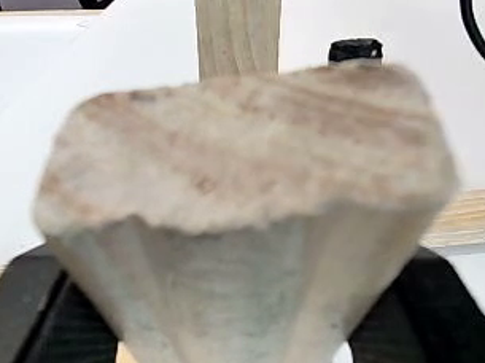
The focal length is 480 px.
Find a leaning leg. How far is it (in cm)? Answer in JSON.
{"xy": [248, 222], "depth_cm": 5.4}
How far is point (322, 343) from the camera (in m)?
0.08
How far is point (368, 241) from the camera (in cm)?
5.9
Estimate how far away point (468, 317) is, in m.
0.06
